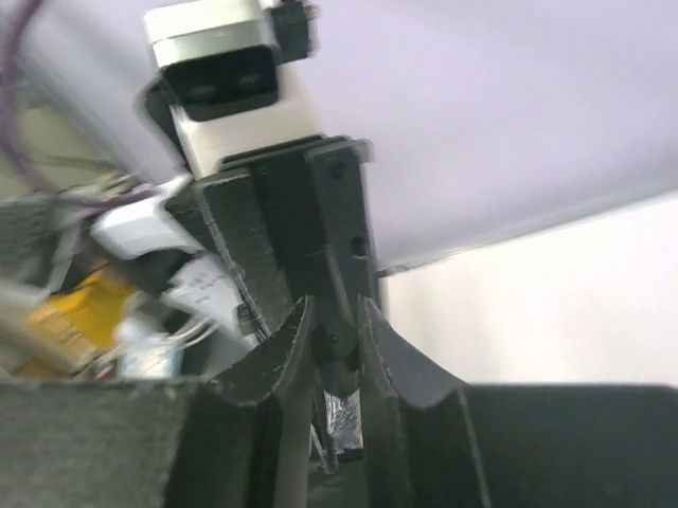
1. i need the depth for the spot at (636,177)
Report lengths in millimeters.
726 mm
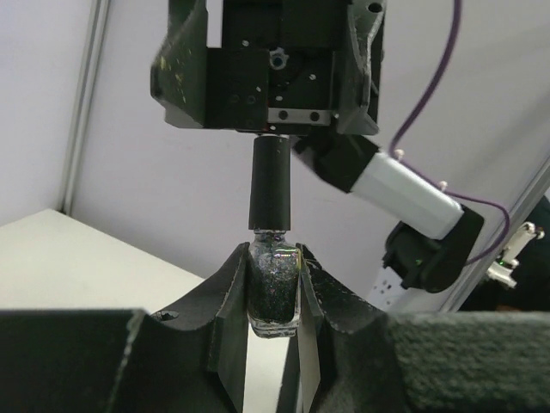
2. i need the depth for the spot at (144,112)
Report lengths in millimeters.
807 mm
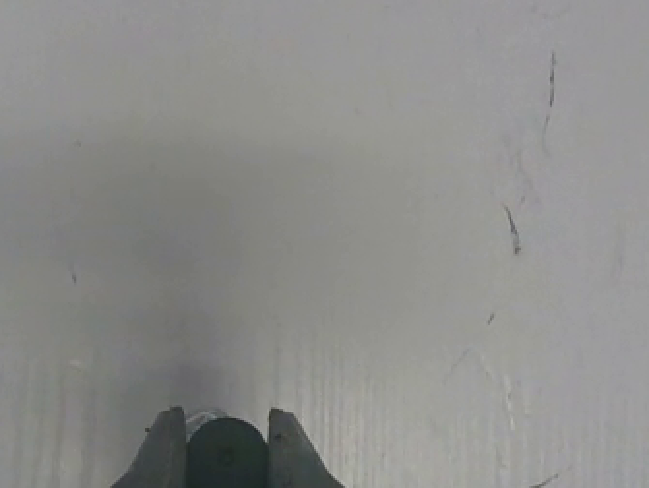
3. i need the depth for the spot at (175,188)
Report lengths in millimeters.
194 mm
